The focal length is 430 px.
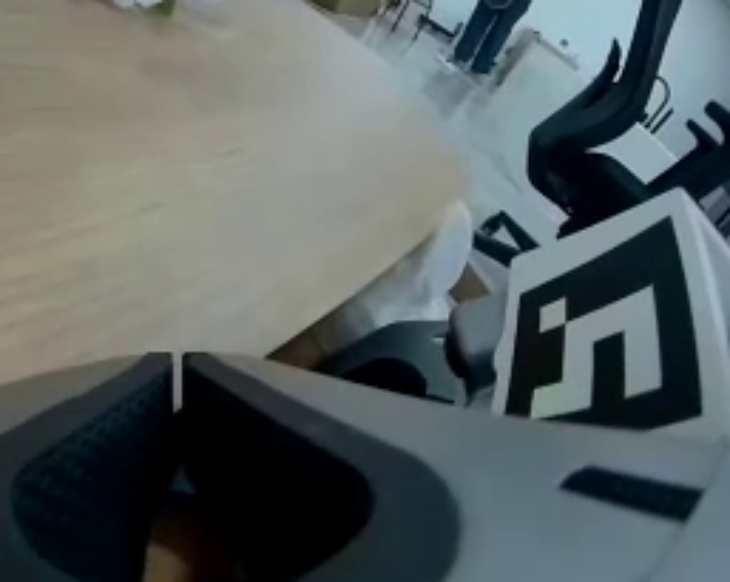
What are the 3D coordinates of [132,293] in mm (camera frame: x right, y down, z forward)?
(-67, 4, 118)

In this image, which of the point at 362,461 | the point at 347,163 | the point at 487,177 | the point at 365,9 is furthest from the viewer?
the point at 365,9

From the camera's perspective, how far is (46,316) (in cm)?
9.5

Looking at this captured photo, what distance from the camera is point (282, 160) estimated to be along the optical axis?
0.690 feet

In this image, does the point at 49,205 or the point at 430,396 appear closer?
the point at 49,205

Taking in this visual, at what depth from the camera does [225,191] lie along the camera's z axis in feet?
0.557

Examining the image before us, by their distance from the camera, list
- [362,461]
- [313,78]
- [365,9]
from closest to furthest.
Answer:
[362,461] < [313,78] < [365,9]

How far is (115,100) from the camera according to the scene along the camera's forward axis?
0.514 ft

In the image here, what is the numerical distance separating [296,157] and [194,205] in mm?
83

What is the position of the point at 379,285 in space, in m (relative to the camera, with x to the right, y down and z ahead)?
(0.008, -0.003, 0.273)

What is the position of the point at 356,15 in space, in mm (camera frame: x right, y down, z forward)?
(77, -2022, 2903)

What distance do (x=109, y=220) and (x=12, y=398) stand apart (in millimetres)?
76

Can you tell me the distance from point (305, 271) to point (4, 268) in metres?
0.111

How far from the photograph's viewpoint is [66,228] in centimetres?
11.1

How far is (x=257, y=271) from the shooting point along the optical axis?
157 millimetres

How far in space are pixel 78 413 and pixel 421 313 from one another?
23.6cm

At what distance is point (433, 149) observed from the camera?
0.355 meters

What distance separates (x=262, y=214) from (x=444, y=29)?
5374mm

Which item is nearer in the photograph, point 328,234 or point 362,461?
point 362,461

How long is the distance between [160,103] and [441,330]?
16.8 centimetres

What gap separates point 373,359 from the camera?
0.210 metres

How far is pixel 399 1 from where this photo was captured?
11.497 ft

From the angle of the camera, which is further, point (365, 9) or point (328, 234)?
point (365, 9)
